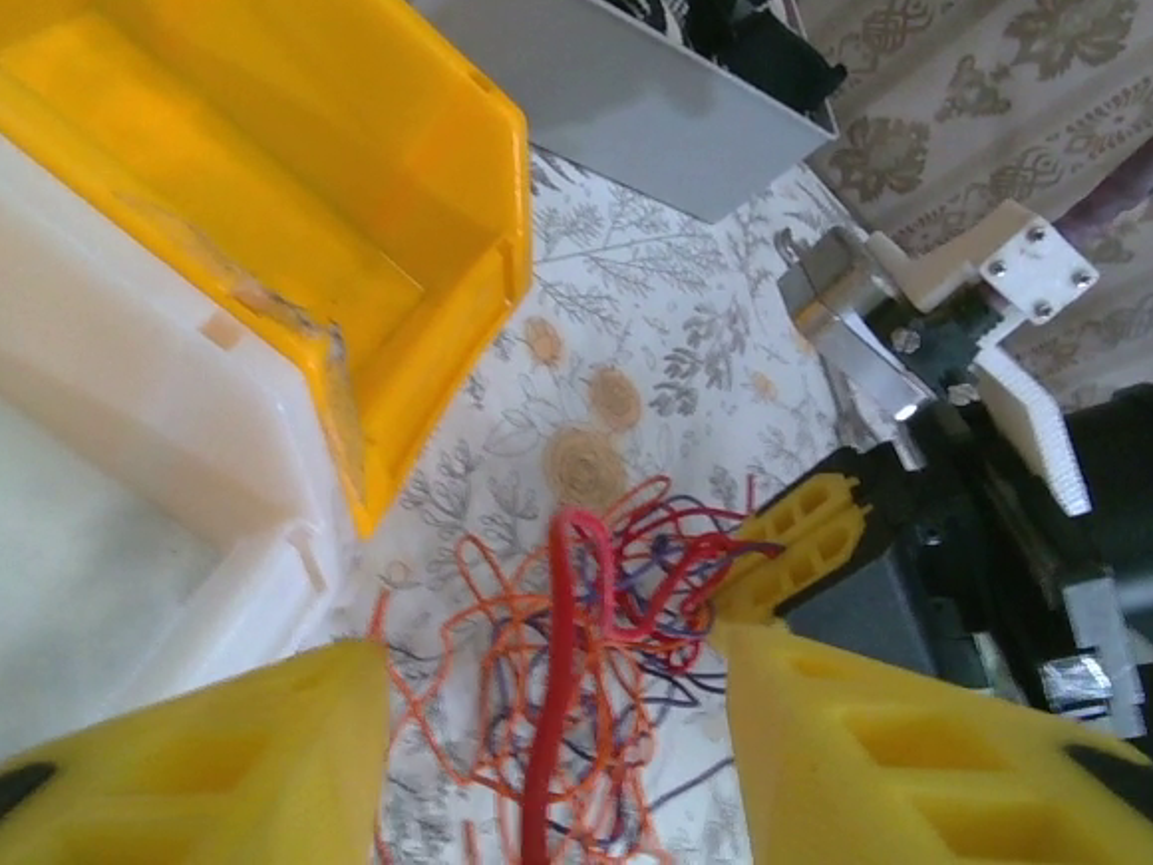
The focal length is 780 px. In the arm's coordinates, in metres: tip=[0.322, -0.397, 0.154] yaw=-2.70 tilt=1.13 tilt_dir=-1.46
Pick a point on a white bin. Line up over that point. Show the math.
White bin: at (16, 448)
Going straight down, the gripper lands at: (248, 781)
Error right in the picture ≈ -0.071 m
Error up in the picture ≈ 0.069 m
Picture right, in the arm's axes = (cos(yaw), sin(yaw)) = (cos(-2.70), sin(-2.70)) = (-0.904, -0.427)
Picture up, in the arm's axes = (-sin(yaw), cos(yaw)) = (0.427, -0.904)
Move = error right × picture right + error up × picture up = -0.071 × (-0.904, -0.427) + 0.069 × (0.427, -0.904) = (0.094, -0.032) m
New position = tip + move = (0.322, -0.397) + (0.094, -0.032) = (0.416, -0.429) m
Distance to move = √(0.094² + (-0.032)²) = 0.099 m
Lined up before the move (within 0.02 m)? 0.099 ≥ 0.02, so no
